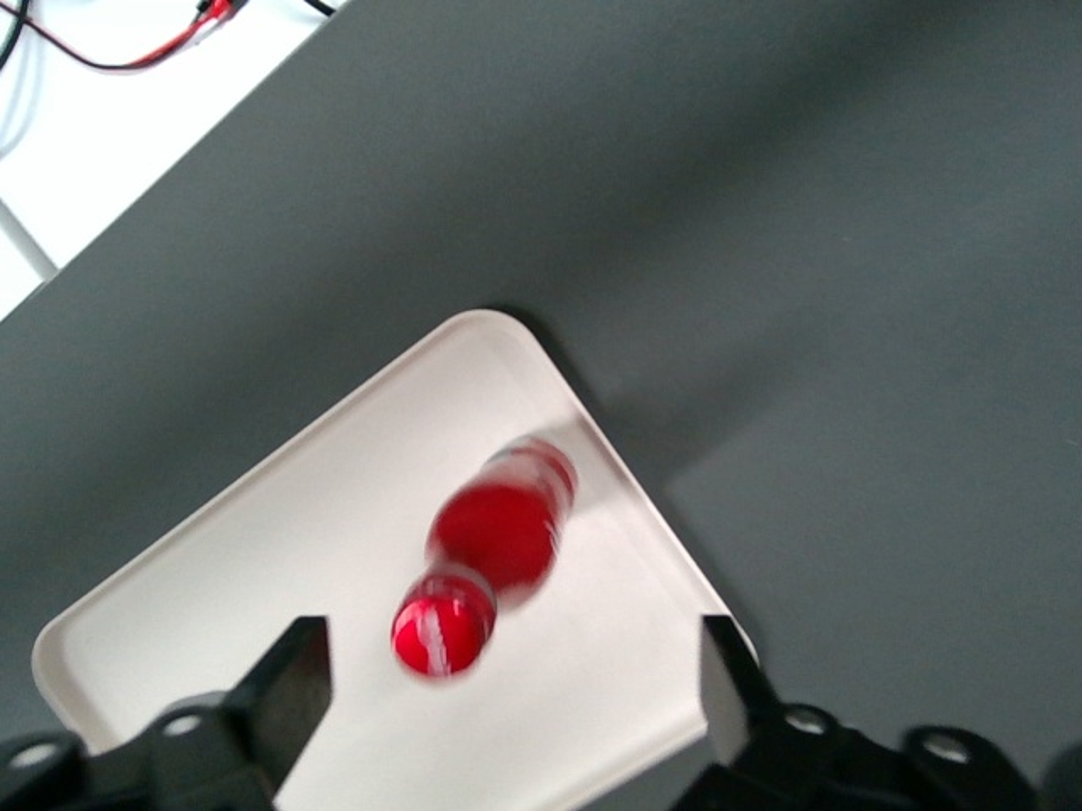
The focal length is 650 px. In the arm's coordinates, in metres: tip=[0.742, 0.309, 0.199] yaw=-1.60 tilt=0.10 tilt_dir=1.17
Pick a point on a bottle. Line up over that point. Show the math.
Bottle: at (492, 544)
Spot straight below the gripper: (552, 514)
Offset right in the image ≈ -0.018 m
Offset up in the image ≈ -0.003 m
Image right, in the arm's axes = (cos(yaw), sin(yaw)) = (cos(-1.60), sin(-1.60)) = (-0.029, -1.000)
Image up, in the arm's axes = (-sin(yaw), cos(yaw)) = (1.000, -0.029)
Move = offset right · image right + offset up · image up = -0.018 · (-0.029, -1.000) + (-0.003) · (1.000, -0.029) = (-0.002, 0.018) m
Goal = tip + move = (0.742, 0.309) + (-0.002, 0.018) = (0.740, 0.327) m
Length of the move = √((-0.002)² + 0.018²) = 0.018 m
Lined up to begin with (within 0.02 m)? 0.018 < 0.02, so yes
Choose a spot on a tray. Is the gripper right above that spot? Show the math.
Tray: at (256, 592)
Spot straight below the gripper: (552, 514)
Offset right in the image ≈ -0.186 m
Offset up in the image ≈ -0.072 m
Image right, in the arm's axes = (cos(yaw), sin(yaw)) = (cos(-1.60), sin(-1.60)) = (-0.029, -1.000)
Image up, in the arm's axes = (-sin(yaw), cos(yaw)) = (1.000, -0.029)
Move = offset right · image right + offset up · image up = -0.186 · (-0.029, -1.000) + (-0.072) · (1.000, -0.029) = (-0.067, 0.188) m
Goal = tip + move = (0.742, 0.309) + (-0.067, 0.188) = (0.675, 0.497) m
Length of the move = √((-0.067)² + 0.188²) = 0.200 m
Lined up (within 0.02 m)? 0.200 ≥ 0.02, so no
